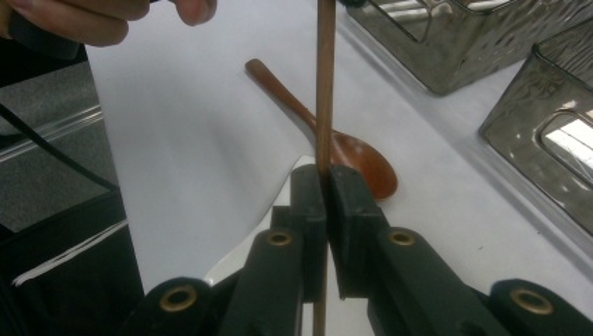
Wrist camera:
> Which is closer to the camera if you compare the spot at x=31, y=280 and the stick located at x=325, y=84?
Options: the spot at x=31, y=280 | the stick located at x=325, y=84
the stick located at x=325, y=84
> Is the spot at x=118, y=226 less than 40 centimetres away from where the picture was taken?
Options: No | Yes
Yes
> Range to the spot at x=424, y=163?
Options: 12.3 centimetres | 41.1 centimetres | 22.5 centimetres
22.5 centimetres
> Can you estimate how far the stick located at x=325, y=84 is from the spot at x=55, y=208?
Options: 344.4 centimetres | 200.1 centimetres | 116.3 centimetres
116.3 centimetres
